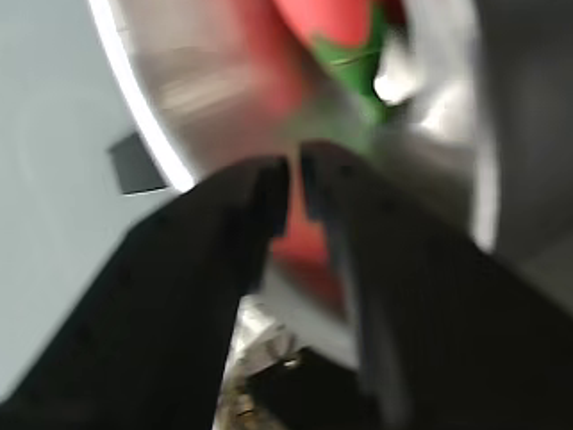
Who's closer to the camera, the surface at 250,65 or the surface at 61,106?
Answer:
the surface at 250,65
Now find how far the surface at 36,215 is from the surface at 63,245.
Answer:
34 mm
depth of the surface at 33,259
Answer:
578 mm
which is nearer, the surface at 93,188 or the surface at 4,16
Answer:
the surface at 4,16
